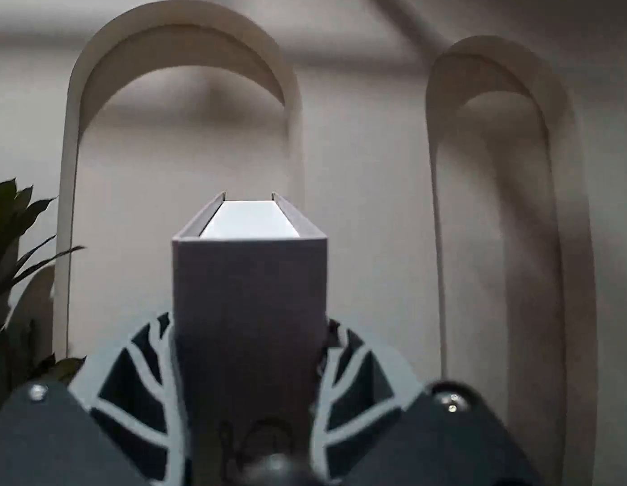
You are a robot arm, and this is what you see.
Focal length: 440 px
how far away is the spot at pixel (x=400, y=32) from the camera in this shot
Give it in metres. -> 1.643 metres
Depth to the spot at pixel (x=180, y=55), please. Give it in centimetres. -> 155.9 centimetres
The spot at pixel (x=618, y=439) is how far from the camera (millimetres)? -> 1875 millimetres
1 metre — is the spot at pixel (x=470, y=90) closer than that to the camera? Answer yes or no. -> no
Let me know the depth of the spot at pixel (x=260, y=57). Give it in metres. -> 1.639 metres
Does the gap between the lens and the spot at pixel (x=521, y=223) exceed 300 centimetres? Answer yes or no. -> no
